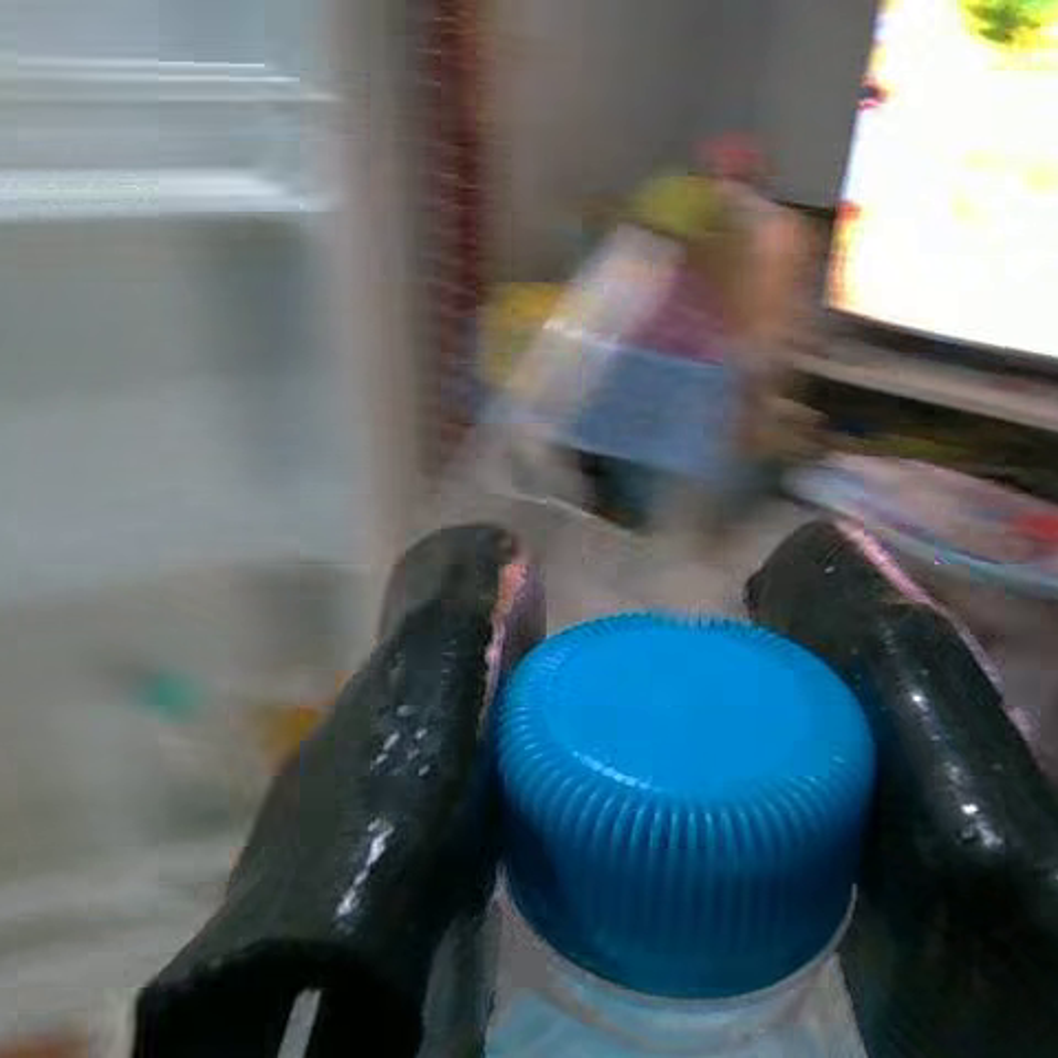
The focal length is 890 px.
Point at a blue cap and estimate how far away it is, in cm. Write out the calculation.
Position in the image: (686, 761)
Opposite edges: (665, 995), (696, 620)
Span in the image = √((696 - 665)² + (995 - 620)²) = 376 px
Actual span ≈ 3.0 cm
Distance from the camera = focal length · actual span / span in the image = 890 · 3.0 / 376 = 7.1 cm
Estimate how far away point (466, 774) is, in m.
0.06
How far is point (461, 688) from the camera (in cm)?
6.7
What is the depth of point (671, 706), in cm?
7.1
